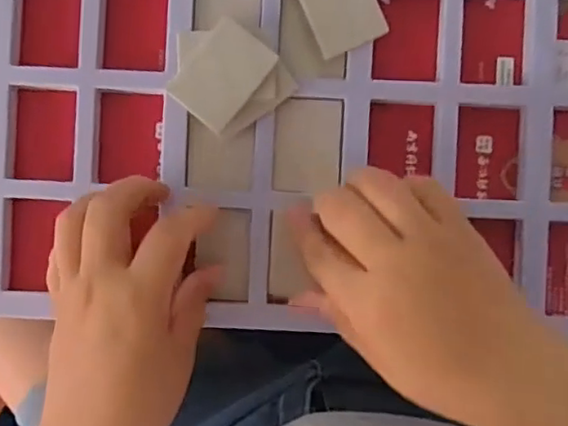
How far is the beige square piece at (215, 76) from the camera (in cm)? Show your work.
Opposite edges: (246, 29), (183, 108)
True size ≈ 5.5 cm
Apparent size = sqrt((246 - 183)^2 + (108 - 29)^2) = 101 px
Focal length ≈ 600 px
Depth = focal length * true size / apparent size = 600 * 5.5 / 101 = 32.7 cm
